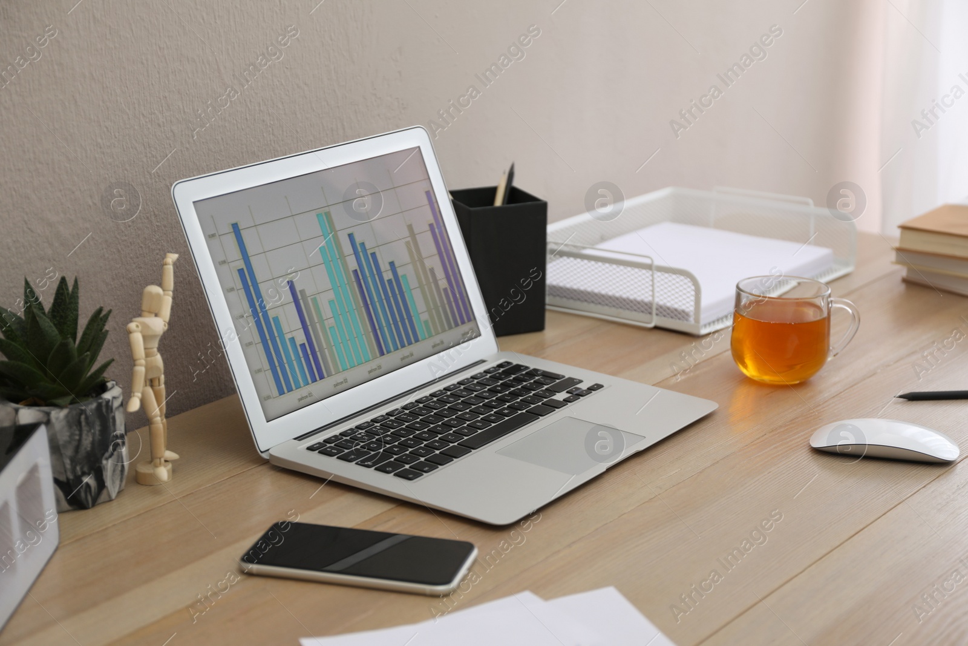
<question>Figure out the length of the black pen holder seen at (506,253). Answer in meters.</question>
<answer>0.124</answer>
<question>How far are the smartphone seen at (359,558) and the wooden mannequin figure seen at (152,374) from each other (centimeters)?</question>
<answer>19.8</answer>
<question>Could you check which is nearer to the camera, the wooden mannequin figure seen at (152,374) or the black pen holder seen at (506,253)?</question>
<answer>wooden mannequin figure</answer>
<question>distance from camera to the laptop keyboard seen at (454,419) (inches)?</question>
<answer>36.6</answer>
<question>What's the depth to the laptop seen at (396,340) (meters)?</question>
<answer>0.985</answer>
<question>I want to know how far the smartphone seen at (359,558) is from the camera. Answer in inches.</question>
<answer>30.4</answer>
